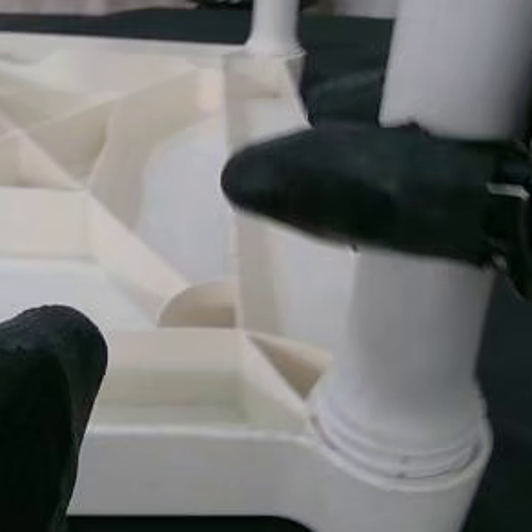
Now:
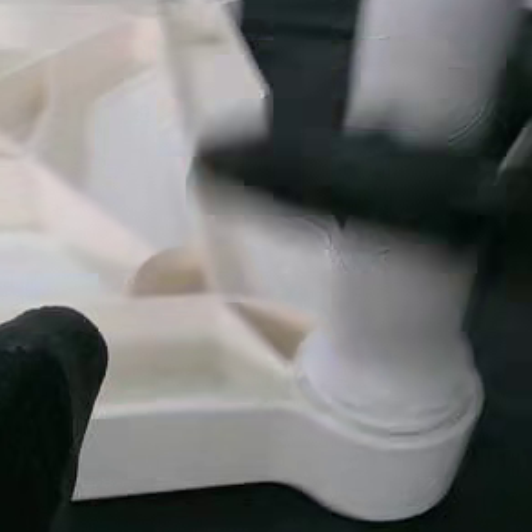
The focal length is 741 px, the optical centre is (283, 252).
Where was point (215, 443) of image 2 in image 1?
[232, 468]
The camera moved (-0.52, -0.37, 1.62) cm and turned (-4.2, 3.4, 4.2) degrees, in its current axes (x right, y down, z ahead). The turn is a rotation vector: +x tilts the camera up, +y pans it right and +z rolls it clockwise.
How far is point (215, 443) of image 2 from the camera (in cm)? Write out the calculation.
In image 1: (232, 468)
Lens distortion: small
Corrected for the turn = (232, 468) rotated by (4.2, -3.4, -4.2) degrees = (203, 416)
Parallax in y = 416 - 443 = -27 px
Pixels from centre = 416 - 252 = 164 px
Depth = (focal length * move down - pixels from centre * move ahead) / parallax = (741 * (-0.37) - 164 * 1.62) / (-27) = (-274.17 - 265.68) / (-27) = -539.85 / (-27) = 20.0 cm
